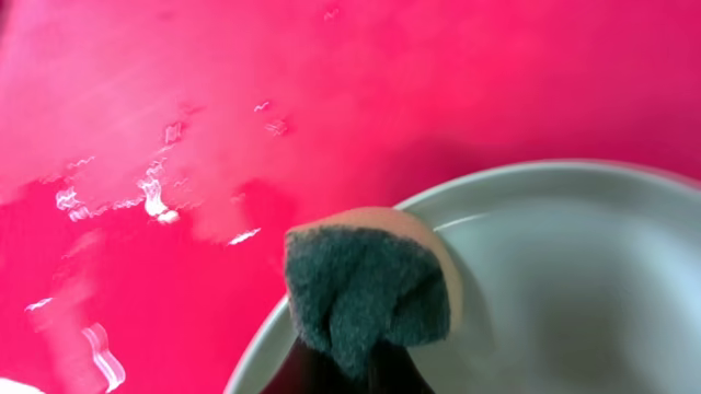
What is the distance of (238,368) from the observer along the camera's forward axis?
4.26 inches

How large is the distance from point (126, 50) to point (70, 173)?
0.04 metres

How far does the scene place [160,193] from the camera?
11.0cm

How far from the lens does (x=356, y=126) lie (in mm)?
113

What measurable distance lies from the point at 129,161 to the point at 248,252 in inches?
1.84

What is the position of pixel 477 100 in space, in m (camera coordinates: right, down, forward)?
(0.041, -0.032, 0.115)

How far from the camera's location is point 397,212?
10.7cm

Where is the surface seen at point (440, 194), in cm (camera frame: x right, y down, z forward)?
(2.7, -0.1, 10.8)

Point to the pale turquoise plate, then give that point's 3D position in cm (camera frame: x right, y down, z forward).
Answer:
(570,286), at (7.0, 2.8, 11.3)

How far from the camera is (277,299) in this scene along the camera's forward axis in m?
0.11

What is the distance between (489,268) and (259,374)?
79 millimetres

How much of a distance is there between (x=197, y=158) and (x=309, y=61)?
4.7cm

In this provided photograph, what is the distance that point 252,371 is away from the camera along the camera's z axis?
0.353 feet

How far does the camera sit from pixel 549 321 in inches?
4.44

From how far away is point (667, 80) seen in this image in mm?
116
